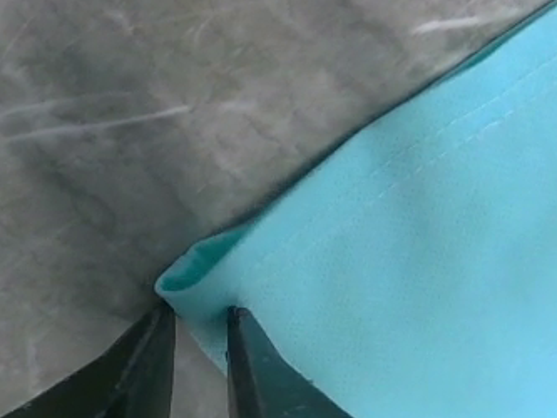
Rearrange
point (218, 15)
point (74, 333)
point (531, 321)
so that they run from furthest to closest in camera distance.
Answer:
point (531, 321)
point (74, 333)
point (218, 15)

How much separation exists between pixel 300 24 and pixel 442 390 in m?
0.113

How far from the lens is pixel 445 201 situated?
6.13 inches

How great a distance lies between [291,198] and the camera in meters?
0.142

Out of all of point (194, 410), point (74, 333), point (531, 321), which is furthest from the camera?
point (531, 321)

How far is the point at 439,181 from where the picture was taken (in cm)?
15.3

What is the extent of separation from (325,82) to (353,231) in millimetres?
35

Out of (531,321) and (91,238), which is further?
(531,321)

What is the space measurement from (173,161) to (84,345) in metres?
0.048

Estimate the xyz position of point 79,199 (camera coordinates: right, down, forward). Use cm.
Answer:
(-4.0, -0.2, 12.9)

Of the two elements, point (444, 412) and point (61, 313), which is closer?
point (61, 313)

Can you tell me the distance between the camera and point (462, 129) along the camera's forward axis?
14.8 centimetres

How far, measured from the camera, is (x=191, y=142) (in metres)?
0.131

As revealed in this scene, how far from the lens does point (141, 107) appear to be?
0.409ft

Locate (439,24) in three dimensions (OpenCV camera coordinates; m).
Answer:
(0.032, -0.037, 0.137)

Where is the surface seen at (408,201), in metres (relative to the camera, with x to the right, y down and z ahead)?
(0.029, -0.002, 0.152)

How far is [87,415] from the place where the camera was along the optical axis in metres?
0.081

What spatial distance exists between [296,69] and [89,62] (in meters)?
0.040

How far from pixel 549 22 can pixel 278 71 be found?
6.0cm

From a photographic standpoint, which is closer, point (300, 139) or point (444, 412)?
point (300, 139)

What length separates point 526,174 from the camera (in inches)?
6.30

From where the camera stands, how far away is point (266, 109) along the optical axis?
0.133m

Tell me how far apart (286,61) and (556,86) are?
0.209ft
